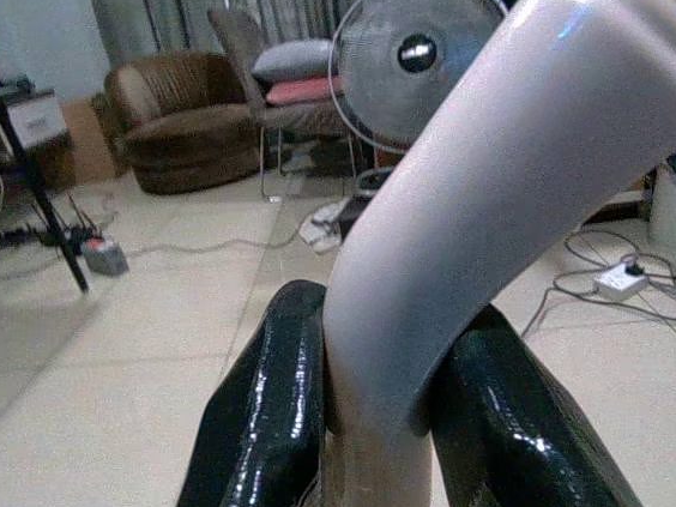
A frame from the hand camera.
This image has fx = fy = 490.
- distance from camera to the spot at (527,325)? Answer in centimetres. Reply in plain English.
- The distance from the camera to the spot at (527,325) is 103.6 centimetres.
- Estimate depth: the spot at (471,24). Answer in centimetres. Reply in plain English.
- The estimated depth of the spot at (471,24) from the camera is 101.4 centimetres.
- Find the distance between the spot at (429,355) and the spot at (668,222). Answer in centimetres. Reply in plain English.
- A straight line from the spot at (429,355) to the spot at (668,222) would be 134.3 centimetres long.
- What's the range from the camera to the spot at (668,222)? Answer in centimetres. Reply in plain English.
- The depth of the spot at (668,222) is 116.3 centimetres.
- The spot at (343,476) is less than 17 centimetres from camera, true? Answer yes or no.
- yes
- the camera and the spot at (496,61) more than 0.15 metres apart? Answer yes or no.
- no
